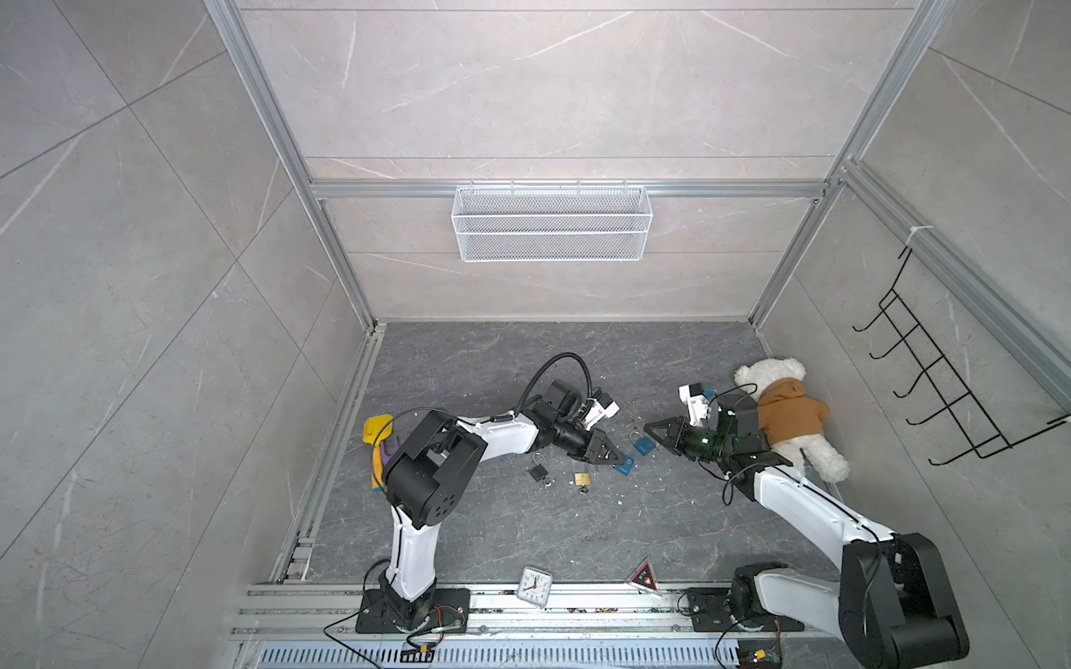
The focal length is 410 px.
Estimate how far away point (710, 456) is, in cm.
73.6
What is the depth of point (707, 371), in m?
1.120
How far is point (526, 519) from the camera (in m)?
0.861
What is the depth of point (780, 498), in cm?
57.4
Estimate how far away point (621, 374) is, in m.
1.105
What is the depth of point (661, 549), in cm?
82.1
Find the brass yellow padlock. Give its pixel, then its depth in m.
(582, 479), 0.911 m
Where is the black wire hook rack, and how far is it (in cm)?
(898, 345), 76.1 cm
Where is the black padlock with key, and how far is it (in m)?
(539, 473), 0.917 m
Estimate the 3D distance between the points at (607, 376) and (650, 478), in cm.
29.8
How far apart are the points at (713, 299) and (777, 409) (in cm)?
39.4
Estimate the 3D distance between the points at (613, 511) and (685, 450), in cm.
22.0
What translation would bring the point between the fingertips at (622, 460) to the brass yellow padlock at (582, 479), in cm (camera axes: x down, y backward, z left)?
5.7, -6.3, 7.8
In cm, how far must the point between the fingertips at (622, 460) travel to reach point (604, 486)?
9.8
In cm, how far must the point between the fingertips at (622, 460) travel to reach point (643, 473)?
11.5
